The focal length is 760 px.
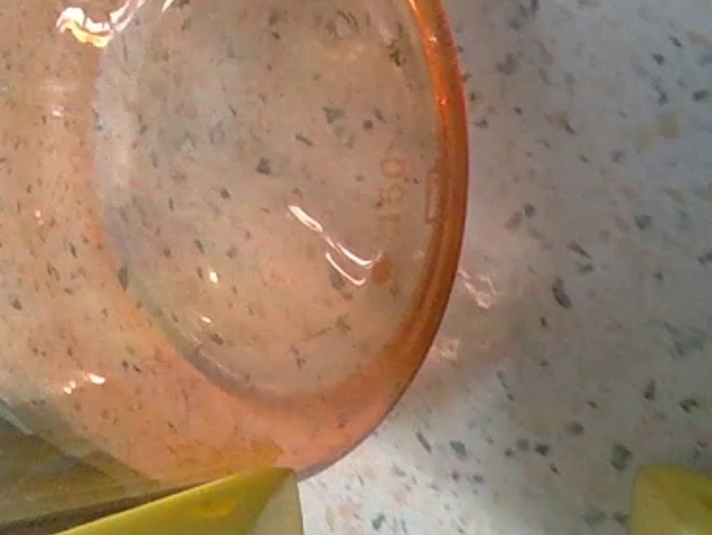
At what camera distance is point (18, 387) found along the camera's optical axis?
20.0 cm

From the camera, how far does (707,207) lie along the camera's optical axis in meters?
0.085

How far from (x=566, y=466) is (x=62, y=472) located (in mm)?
129

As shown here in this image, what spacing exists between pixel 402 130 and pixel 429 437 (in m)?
0.047

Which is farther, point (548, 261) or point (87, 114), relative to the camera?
point (87, 114)

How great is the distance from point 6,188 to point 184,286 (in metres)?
0.068

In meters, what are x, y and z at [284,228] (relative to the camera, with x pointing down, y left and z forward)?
(-0.007, 0.012, 0.129)

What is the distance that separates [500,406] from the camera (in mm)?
108

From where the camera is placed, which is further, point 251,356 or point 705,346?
point 251,356

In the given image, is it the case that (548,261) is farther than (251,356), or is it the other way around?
(251,356)

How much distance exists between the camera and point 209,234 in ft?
0.464

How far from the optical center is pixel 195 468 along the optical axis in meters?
0.159

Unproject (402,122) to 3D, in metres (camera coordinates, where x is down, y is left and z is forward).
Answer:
(-0.021, -0.007, 0.110)

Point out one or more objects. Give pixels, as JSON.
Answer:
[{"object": "orange glass server", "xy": [219, 140]}]

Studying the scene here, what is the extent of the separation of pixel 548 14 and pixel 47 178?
126mm

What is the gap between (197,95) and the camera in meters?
0.138

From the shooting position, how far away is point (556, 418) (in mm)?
102

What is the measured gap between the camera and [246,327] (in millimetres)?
139
